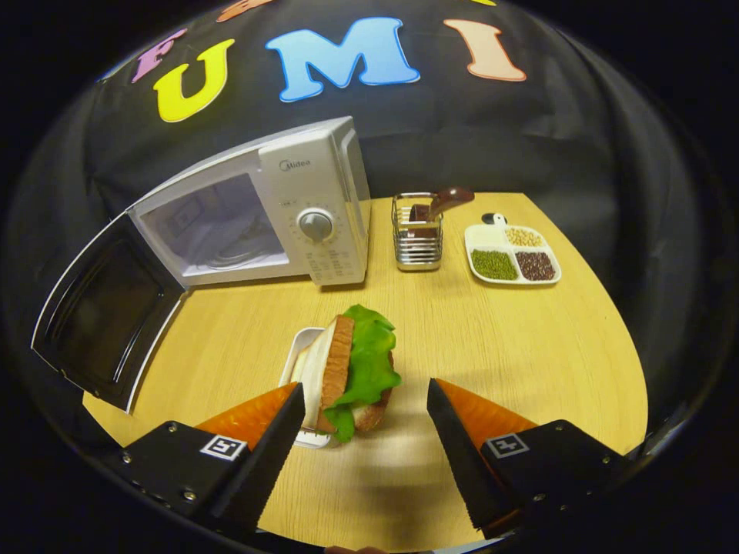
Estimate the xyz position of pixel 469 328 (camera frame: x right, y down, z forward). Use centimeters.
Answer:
(13.1, 7.6, 29.5)

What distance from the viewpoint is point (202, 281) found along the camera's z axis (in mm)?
449

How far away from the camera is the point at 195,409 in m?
0.25

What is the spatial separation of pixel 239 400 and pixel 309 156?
35.3cm

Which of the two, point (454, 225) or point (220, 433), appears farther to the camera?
point (454, 225)

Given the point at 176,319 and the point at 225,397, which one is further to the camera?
the point at 176,319

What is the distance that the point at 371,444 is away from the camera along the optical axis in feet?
0.68

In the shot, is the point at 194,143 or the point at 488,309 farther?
the point at 194,143

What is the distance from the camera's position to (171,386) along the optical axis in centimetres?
27.8

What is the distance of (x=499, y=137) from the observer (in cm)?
45.4

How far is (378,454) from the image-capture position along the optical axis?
196mm

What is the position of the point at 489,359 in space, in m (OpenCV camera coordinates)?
(0.146, 0.113, 0.257)

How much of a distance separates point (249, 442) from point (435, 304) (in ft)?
1.00

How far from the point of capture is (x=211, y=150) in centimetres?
48.2

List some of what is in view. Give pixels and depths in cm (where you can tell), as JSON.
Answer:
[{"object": "wire cutlery rack", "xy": [418, 234]}, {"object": "green lettuce leaf", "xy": [353, 369]}, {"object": "small white rectangular tray", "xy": [311, 335]}, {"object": "pale wooden counter", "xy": [489, 347], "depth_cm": 26.8}, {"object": "white boxy microwave oven", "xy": [256, 216]}]

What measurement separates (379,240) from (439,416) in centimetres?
39.5

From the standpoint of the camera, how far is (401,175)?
1.802 ft

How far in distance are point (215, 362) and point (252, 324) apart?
3.85 inches
